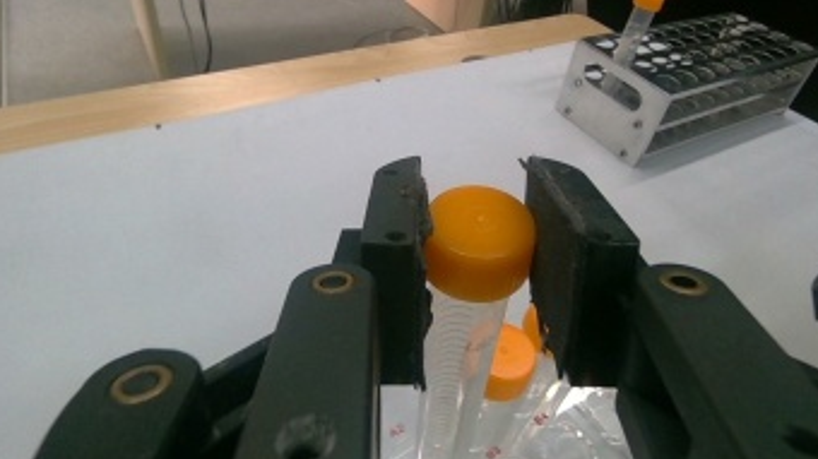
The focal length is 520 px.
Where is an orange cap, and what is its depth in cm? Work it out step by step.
Pixel: (511, 373)
Edges: (504, 400), (521, 330)
Size in the image = sqrt((521 - 504)**2 + (400 - 330)**2) = 72 px
Physical size ~ 2.1 cm
Depth = focal length * physical size / size in the image = 520 * 2.1 / 72 = 15.2 cm
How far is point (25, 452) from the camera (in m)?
0.228
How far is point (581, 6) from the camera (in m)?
1.635
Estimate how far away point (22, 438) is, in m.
0.232
